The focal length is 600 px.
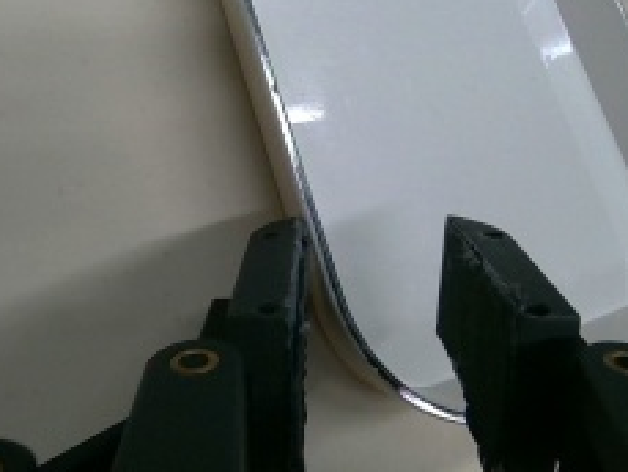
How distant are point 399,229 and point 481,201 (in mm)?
34

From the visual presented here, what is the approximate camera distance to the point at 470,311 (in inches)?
3.33

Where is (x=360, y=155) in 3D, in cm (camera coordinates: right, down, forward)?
(1.2, -2.1, 15.2)

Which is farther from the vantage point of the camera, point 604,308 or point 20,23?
point 604,308

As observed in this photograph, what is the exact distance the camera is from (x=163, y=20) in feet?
0.444

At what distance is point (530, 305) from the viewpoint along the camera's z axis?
0.072 m

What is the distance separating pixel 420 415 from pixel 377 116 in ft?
0.253

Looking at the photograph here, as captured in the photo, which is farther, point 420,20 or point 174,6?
point 420,20

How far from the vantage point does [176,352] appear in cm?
6.9

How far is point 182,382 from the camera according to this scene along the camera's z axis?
6.4 centimetres

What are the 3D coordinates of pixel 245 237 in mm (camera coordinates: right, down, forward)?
(-15, 0, 128)

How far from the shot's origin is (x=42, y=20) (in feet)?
0.396

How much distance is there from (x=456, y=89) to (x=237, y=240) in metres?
0.092

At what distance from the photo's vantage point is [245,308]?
0.235 ft

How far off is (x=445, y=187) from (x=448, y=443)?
0.067 meters

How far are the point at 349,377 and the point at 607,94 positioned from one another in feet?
0.512

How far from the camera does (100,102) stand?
12.1 cm

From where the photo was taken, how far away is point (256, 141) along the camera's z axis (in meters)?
0.137

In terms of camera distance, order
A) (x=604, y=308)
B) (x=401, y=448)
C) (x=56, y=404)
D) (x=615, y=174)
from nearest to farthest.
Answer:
(x=56, y=404), (x=401, y=448), (x=604, y=308), (x=615, y=174)

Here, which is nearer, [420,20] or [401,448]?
[401,448]

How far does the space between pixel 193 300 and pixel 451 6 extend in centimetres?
13.4

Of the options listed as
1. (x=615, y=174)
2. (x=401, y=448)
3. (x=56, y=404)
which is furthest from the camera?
(x=615, y=174)

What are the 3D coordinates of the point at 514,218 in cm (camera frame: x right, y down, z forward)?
(5.9, -0.5, 17.4)
